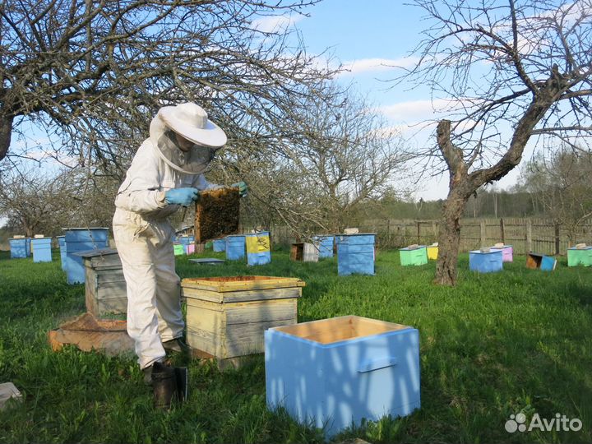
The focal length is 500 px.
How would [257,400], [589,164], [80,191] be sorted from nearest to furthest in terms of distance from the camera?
[257,400], [80,191], [589,164]

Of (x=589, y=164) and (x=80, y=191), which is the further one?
(x=589, y=164)

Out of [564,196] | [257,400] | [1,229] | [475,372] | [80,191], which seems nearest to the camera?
[257,400]

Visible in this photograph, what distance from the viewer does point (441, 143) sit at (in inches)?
310

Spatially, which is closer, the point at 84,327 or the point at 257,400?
the point at 257,400

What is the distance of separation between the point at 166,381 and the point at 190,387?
400mm

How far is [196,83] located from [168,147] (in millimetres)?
1857

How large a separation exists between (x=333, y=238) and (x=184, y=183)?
1363cm

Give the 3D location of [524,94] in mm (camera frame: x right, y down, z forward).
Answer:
(3209, -1798, 7098)

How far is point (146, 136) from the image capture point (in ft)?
14.8

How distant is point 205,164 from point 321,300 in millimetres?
3207

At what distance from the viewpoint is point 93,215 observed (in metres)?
4.23

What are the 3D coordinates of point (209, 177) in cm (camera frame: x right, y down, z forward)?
(-86, -45, 503)

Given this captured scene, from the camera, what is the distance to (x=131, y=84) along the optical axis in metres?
4.26

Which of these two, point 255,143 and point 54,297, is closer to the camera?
point 255,143

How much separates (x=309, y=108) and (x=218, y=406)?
2803 millimetres

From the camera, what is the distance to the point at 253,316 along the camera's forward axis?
3469 millimetres

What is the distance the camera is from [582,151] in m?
6.22

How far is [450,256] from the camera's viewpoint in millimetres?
7816

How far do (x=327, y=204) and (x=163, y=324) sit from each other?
192 cm

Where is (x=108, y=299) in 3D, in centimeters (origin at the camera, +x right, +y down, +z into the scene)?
(-215, 89, 579)

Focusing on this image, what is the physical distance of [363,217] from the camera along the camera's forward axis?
2147cm

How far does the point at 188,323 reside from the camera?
3.79 meters
